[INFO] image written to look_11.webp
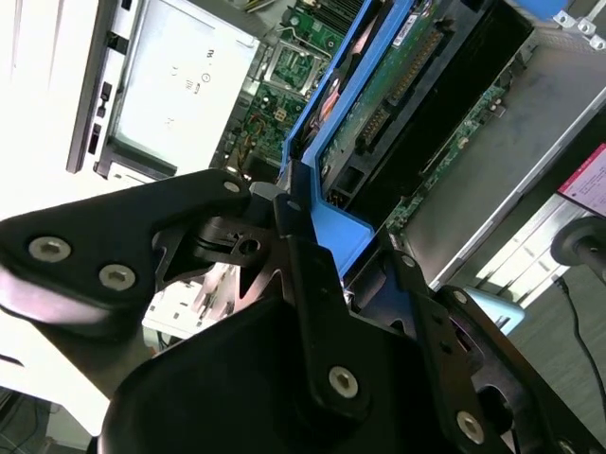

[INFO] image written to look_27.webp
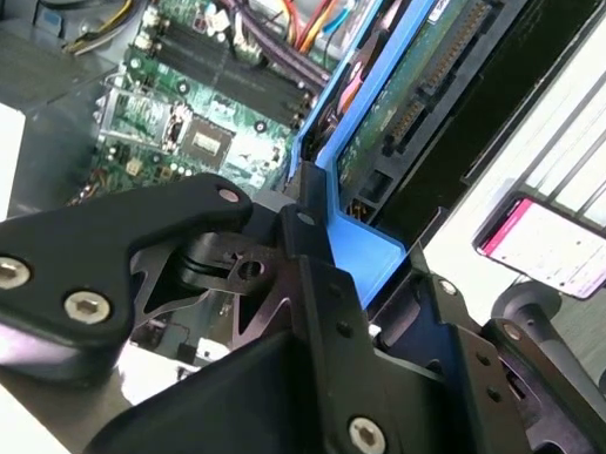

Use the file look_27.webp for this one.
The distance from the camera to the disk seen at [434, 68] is 4.7 inches.
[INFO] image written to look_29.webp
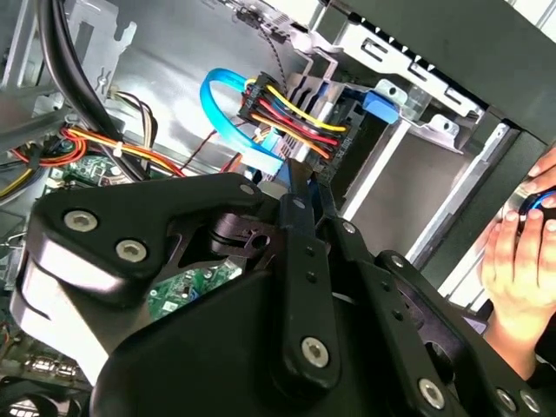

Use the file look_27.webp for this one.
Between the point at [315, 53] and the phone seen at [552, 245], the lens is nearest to the point at [315, 53].
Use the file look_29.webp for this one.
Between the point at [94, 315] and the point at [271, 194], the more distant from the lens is the point at [271, 194].
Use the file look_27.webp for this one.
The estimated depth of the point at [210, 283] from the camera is 4.3 inches.
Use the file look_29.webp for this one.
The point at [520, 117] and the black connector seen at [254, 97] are 5.0 inches apart.
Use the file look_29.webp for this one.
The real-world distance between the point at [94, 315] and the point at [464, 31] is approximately 6.6 inches.
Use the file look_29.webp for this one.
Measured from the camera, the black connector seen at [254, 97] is 6.4 inches away.
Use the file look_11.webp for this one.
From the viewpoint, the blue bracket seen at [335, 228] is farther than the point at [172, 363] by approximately 2.8 inches.
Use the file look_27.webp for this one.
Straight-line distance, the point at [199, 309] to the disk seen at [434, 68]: 14.2 inches.
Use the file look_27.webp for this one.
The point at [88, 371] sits 2.6 inches from the camera.
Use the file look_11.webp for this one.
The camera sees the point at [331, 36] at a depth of 15.1 inches.
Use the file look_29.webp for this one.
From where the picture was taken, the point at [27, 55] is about 7.2 inches away.
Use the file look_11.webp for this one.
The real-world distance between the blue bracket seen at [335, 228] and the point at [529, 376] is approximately 2.8 inches.
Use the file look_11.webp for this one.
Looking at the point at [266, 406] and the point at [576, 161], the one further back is the point at [576, 161].
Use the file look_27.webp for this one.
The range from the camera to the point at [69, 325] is 2.5 inches.
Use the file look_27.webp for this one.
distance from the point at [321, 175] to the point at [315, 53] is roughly 10.7 inches
